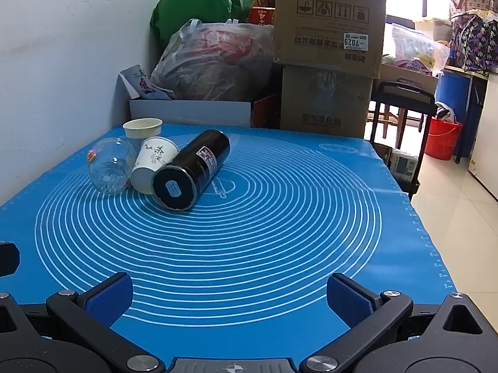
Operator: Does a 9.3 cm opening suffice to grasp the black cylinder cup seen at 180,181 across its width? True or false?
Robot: True.
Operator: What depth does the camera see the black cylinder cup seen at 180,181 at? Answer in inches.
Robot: About 15.1 in.
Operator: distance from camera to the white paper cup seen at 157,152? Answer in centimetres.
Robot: About 44.0 cm.
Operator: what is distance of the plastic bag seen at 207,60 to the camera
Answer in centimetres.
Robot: About 75.7 cm.
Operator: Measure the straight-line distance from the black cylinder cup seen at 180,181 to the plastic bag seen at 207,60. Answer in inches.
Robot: About 20.5 in.
